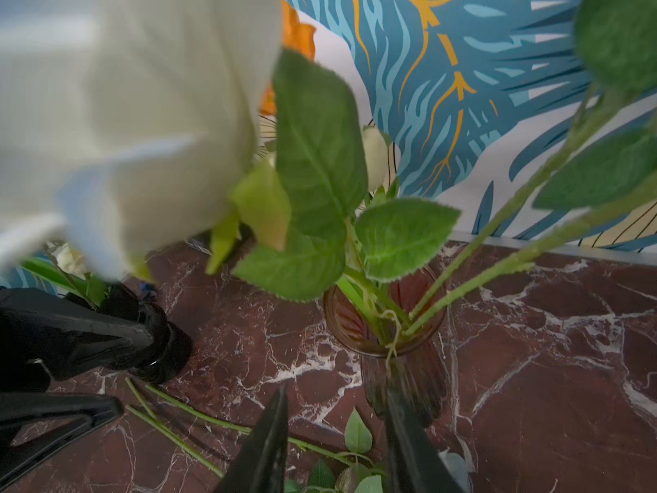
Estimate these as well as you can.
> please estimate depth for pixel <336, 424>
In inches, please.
14.7 inches, roughly.
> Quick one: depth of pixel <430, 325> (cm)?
I'd say 19.8 centimetres.
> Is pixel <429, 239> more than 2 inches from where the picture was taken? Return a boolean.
true
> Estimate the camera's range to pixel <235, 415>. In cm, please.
It's about 41.8 centimetres away.
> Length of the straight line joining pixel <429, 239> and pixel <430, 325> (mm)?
Best guess: 120 millimetres.
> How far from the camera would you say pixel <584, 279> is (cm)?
39.8 centimetres or so.
